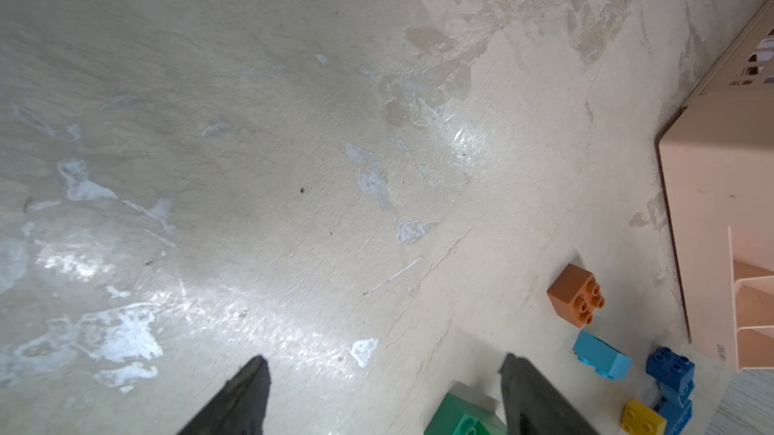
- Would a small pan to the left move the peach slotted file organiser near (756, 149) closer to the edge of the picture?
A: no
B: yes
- B
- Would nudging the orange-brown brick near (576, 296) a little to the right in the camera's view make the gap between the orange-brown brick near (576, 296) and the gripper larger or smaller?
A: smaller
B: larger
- B
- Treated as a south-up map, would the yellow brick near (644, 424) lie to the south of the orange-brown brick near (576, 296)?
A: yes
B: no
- B
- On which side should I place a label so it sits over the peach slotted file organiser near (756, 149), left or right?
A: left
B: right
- B
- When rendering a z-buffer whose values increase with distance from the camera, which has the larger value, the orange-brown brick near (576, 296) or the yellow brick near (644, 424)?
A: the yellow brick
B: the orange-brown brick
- A
